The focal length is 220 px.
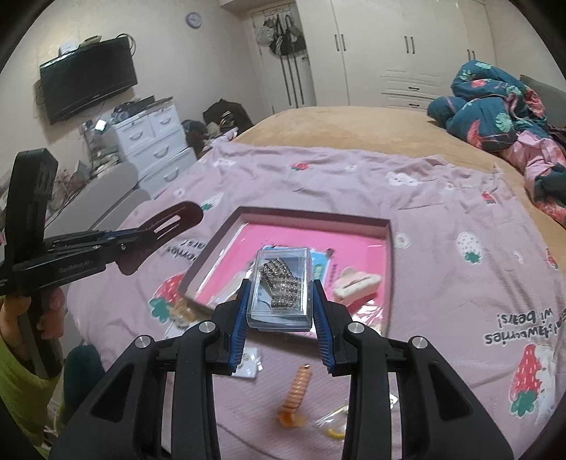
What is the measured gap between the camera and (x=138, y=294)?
1.133 feet

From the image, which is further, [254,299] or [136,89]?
[136,89]

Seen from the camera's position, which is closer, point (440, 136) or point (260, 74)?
point (440, 136)

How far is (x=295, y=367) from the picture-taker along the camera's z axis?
0.23m

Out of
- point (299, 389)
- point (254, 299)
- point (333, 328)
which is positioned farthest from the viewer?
point (299, 389)

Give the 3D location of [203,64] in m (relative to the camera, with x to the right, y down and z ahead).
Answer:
(-0.866, -1.877, 1.776)

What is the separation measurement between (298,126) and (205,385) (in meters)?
1.18

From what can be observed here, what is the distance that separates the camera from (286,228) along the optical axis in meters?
0.43

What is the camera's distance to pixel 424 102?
1.73 meters

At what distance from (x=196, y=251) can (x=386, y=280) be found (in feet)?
1.13

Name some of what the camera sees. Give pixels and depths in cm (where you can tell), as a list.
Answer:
- clear packet (334, 425)
- pink strawberry sheet (460, 198): 38.4 cm
- orange spiral hair tie (295, 398)
- small earring card (249, 364): 22.5 cm
- clear plastic case (281, 288)

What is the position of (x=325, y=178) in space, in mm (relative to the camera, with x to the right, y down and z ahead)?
(113, -134, 526)

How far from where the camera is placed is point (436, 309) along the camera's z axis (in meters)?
0.23

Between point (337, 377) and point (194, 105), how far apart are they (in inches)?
95.84

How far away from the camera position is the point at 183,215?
0.21 m

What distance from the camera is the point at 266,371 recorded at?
22.7 cm

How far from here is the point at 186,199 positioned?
57.4 centimetres

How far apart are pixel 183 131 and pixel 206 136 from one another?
28.2cm
